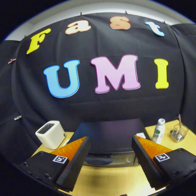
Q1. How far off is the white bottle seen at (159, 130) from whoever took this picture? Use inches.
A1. About 12.7 in

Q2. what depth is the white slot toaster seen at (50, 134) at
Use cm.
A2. About 45.9 cm

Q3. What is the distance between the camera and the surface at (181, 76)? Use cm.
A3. About 53.6 cm

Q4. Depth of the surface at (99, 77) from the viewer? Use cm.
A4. About 60.6 cm

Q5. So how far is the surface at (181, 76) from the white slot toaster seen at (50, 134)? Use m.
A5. About 1.188 m

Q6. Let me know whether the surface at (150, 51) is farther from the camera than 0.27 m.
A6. Yes

